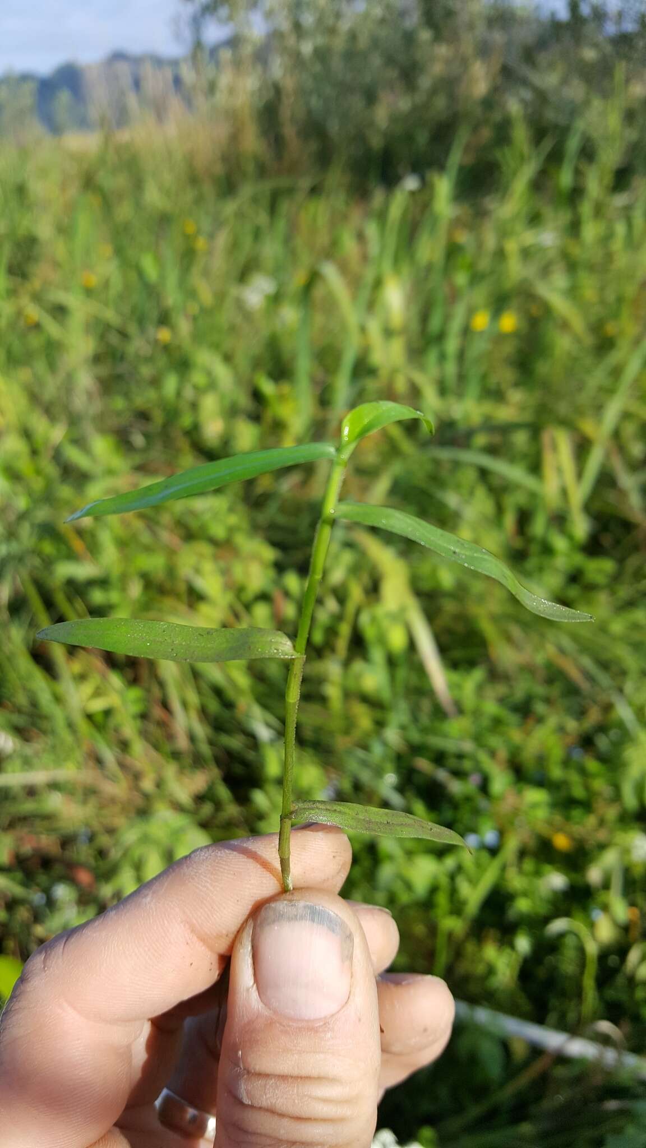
At what distance from the camera does the plant stem at (303,649) appear? Answer in mm. It's 154 millimetres away.
Depth of the lance-shaped leaf at (208,479) from the viewer? Answer in mm. Roughly 153 millimetres.
At what distance from the camera does the spot at (315,927) appear? Answer in mm. Approximately 187 millimetres.
